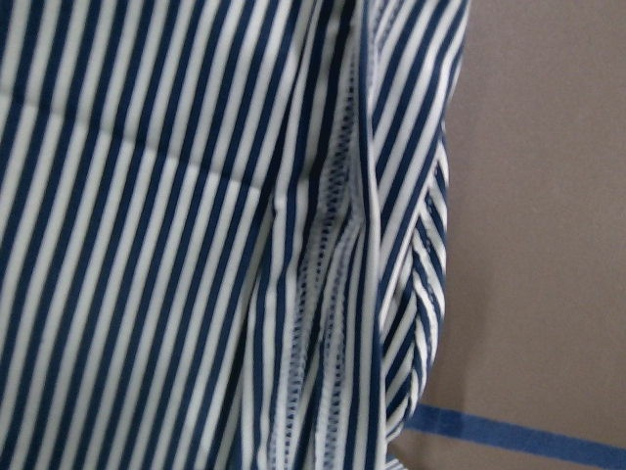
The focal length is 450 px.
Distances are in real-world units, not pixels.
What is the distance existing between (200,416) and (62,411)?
0.125ft

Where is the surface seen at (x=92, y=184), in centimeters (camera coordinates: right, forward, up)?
(-6.1, 12.4, 1.3)

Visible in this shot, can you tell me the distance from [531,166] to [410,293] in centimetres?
6.3

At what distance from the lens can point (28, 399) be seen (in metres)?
0.125

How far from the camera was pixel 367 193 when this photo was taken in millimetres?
131

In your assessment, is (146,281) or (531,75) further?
(531,75)

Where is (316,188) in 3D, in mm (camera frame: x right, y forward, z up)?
(1, 135, 13)

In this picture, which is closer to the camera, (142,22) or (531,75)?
(142,22)

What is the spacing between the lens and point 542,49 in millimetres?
155

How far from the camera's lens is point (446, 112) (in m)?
0.148

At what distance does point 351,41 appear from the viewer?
0.434ft

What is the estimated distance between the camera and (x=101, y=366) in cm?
12.9

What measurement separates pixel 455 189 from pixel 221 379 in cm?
9.7

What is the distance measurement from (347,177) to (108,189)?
0.068m

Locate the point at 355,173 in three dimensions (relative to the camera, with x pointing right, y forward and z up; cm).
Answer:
(1.2, 13.4, 1.8)

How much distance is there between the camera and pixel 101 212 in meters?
0.125

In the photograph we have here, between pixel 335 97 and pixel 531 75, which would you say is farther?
pixel 531 75

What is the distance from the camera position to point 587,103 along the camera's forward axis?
0.527 feet

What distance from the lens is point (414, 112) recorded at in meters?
0.137

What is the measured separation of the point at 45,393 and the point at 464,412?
13.3 cm

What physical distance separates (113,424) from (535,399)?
14.4cm
